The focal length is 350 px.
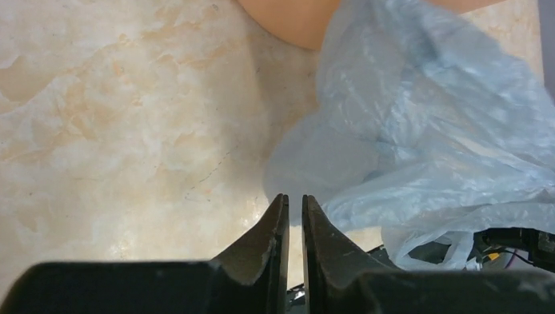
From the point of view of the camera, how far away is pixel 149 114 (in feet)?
0.98

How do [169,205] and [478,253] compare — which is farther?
[478,253]

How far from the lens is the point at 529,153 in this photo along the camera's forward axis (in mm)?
239

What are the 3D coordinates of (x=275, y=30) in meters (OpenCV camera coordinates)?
(-0.002, -0.120, 0.328)

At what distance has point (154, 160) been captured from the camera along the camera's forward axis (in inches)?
11.84

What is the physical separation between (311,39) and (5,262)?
30.2 cm

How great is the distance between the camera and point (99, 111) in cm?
28.0

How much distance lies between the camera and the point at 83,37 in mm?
273

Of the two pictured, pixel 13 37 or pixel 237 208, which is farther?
pixel 237 208

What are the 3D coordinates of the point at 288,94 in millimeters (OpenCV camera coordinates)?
(12, -65, 361)

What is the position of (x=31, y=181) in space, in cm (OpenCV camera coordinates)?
(-18.1, 1.8, 26.1)

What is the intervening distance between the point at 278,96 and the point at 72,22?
18.4cm

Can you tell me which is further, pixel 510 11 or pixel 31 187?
pixel 510 11

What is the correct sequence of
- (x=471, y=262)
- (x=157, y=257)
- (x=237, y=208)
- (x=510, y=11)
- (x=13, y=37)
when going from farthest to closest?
(x=510, y=11) > (x=471, y=262) > (x=237, y=208) > (x=157, y=257) > (x=13, y=37)

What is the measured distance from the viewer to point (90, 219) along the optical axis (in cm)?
28.0

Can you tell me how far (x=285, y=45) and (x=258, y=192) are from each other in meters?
0.15

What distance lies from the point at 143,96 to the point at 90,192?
0.09 m

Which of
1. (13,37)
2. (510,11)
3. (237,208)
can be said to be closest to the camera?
(13,37)

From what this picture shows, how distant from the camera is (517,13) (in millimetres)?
570

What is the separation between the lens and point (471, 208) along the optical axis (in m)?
0.27

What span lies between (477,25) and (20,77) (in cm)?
57.5

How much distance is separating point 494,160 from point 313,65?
0.20 meters

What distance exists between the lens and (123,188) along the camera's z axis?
0.29m
